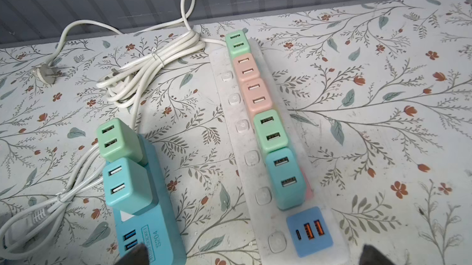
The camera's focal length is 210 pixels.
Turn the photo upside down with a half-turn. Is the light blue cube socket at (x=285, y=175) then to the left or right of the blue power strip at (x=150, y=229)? left
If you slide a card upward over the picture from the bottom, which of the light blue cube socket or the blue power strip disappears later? the light blue cube socket
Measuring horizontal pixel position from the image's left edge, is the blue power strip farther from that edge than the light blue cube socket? no
